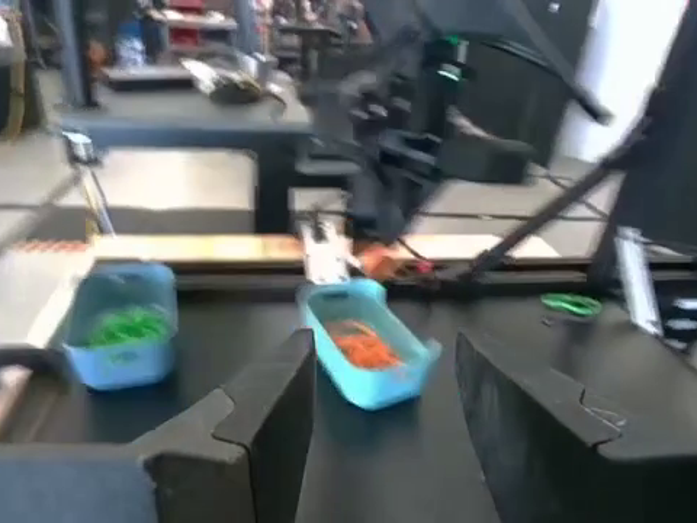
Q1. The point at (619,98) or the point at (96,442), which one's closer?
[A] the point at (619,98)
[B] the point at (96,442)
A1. B

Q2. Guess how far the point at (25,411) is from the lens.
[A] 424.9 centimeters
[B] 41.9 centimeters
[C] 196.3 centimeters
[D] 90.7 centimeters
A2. B

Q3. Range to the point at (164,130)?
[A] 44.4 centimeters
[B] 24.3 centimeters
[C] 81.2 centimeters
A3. C

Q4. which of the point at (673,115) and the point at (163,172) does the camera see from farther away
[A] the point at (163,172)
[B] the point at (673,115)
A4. A

